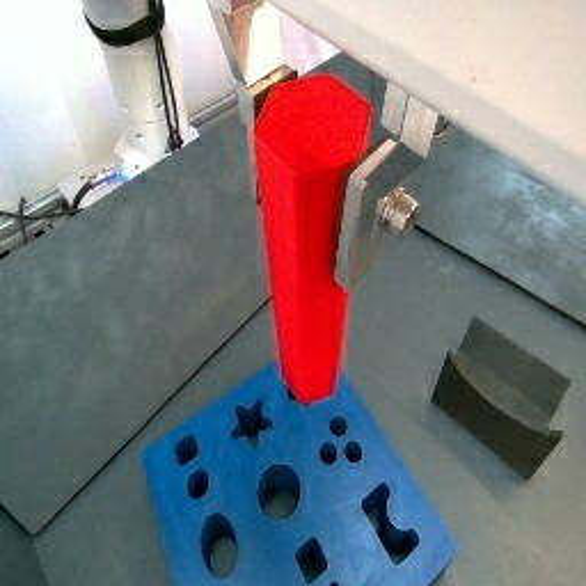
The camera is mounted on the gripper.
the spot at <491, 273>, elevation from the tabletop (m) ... 0.000
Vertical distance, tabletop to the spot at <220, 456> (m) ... 0.050
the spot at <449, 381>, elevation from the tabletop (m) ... 0.043
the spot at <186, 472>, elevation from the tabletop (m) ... 0.051
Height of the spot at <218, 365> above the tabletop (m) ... 0.000
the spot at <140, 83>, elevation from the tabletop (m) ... 0.203
